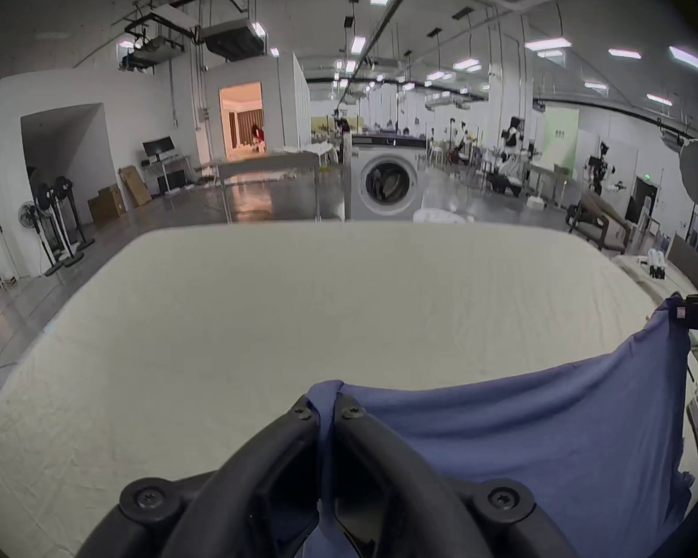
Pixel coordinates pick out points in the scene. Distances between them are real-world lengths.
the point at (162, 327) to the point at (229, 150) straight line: 708.4cm.
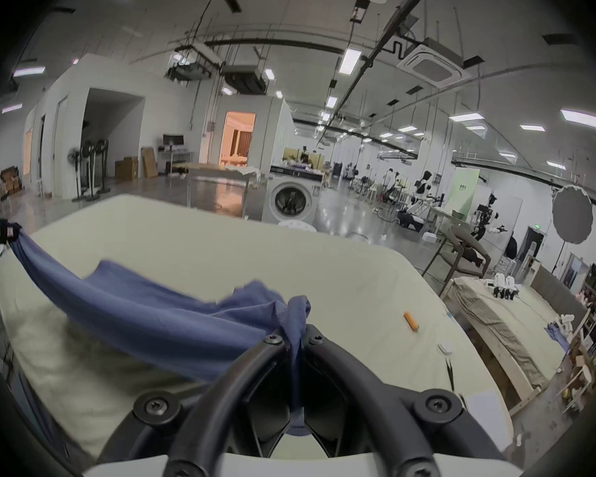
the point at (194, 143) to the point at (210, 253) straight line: 676.5cm.
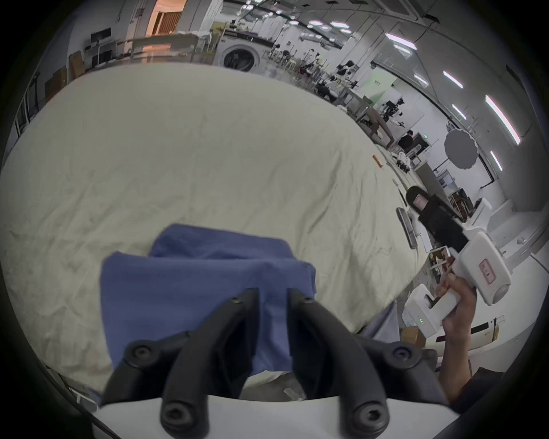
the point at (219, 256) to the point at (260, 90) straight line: 65.4cm.
